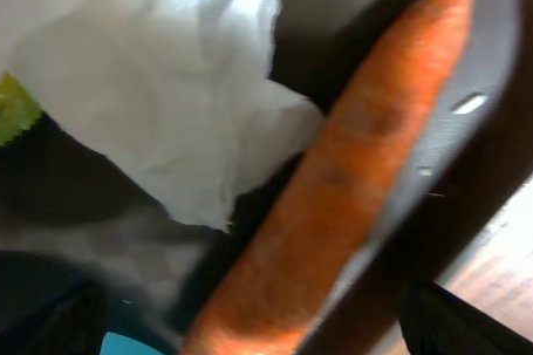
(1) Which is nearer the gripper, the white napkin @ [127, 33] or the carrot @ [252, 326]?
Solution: The carrot
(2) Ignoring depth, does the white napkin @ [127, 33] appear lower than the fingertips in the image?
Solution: No
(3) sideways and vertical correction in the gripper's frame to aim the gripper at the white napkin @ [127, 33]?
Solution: Left 2.8 cm; up 6.1 cm
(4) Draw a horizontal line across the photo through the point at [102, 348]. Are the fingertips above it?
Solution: Yes
